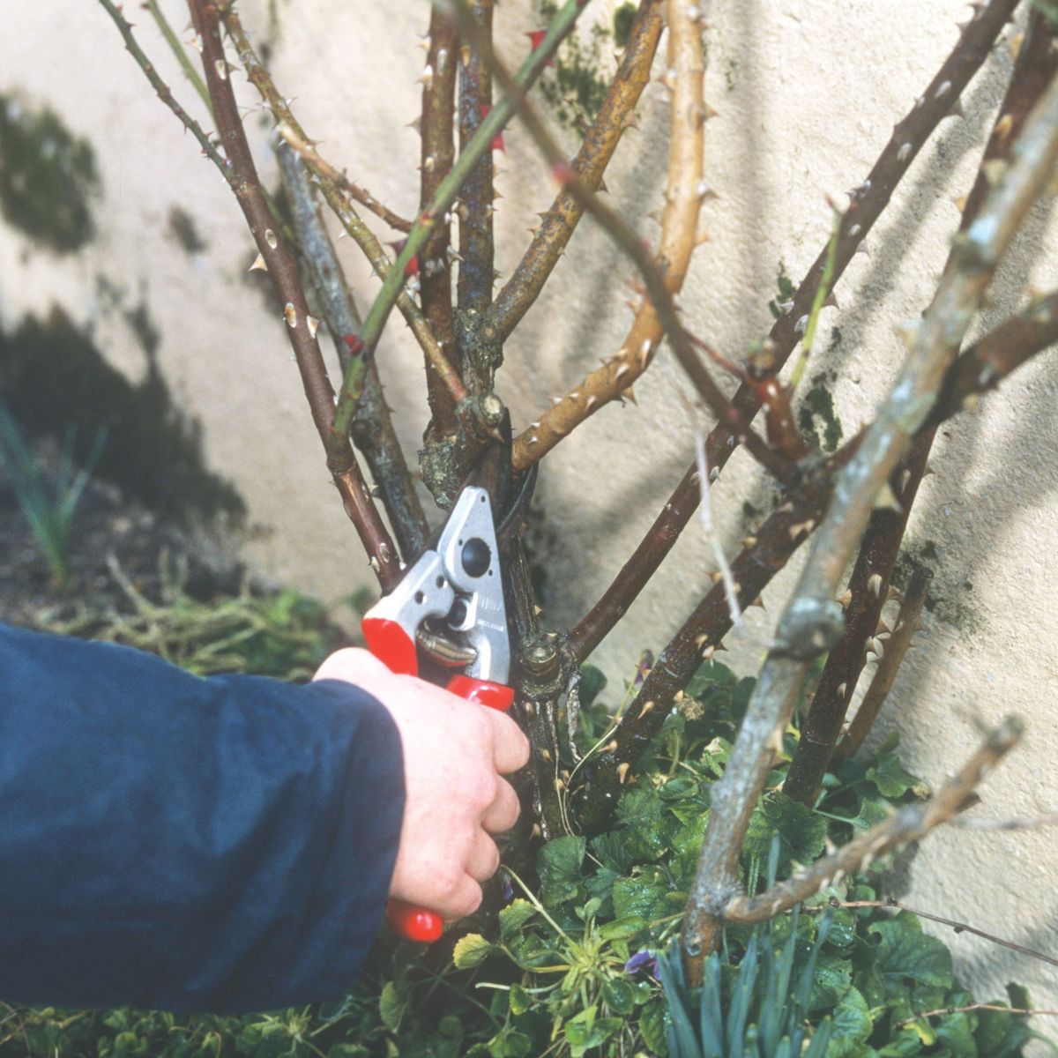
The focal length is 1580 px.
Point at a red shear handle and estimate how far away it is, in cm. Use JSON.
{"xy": [460, 687], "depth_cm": 67.1}
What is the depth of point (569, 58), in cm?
78.4
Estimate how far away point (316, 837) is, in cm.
60.4
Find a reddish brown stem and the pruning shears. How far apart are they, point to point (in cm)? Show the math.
Reddish brown stem: pixel (428, 187), depth ≈ 70.7 cm
Pruning shears: pixel (455, 618), depth ≈ 67.0 cm
Gap across the image ≈ 19.1 cm
Depth gap = 70.7 − 67.0 = 3.7 cm
Straight-line distance = √(gap across the image² + depth gap²) = √(19.1² + 3.7²) = 19.5 cm
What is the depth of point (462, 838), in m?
0.63
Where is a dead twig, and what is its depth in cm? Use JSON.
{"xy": [876, 837], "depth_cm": 55.3}
